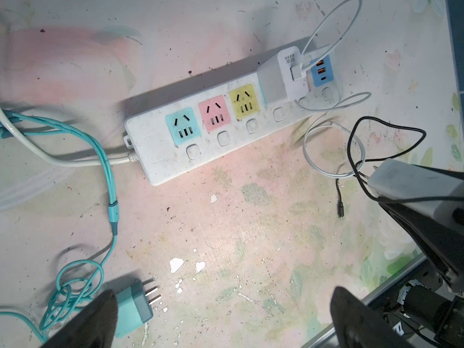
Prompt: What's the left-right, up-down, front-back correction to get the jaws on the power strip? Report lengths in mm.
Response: 34 mm to the left; 10 mm up; 187 mm forward

